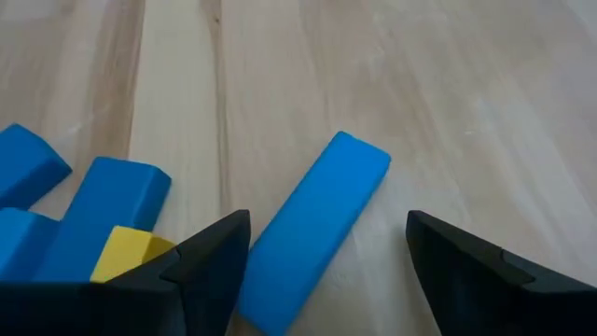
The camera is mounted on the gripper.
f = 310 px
Which side of the yellow block near (130, 252), right or left from the camera's view, can a gripper come in from sideways with no risk of bumping the long blue bar near (315, 230)?
left
Which side of the yellow block near (130, 252), right or left in the camera view, faces away from the long blue bar near (315, 230)?
left
